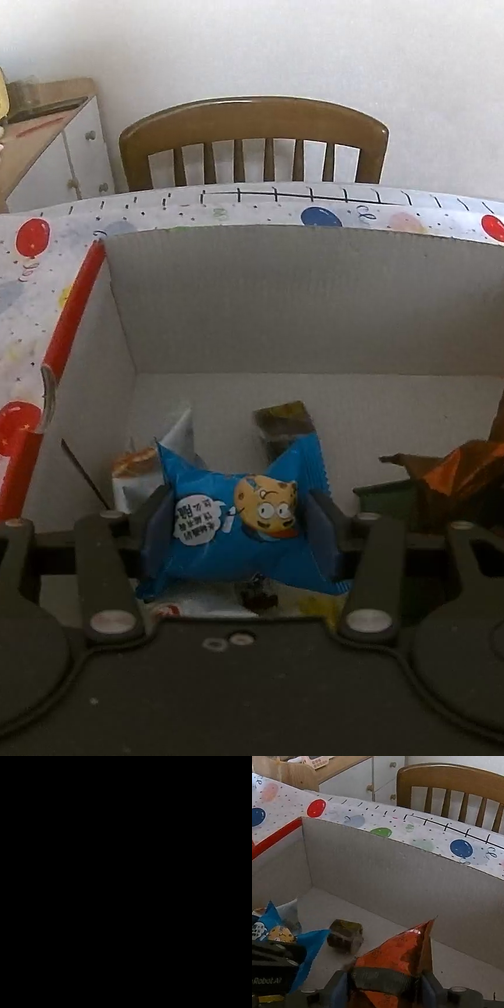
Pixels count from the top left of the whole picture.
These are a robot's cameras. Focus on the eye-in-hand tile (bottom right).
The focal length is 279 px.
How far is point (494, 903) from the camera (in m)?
0.230
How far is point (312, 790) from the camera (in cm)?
58.4
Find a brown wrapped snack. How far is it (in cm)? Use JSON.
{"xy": [345, 936], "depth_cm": 27.3}
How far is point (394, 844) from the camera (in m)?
0.253
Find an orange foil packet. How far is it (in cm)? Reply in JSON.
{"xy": [394, 956], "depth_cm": 13.1}
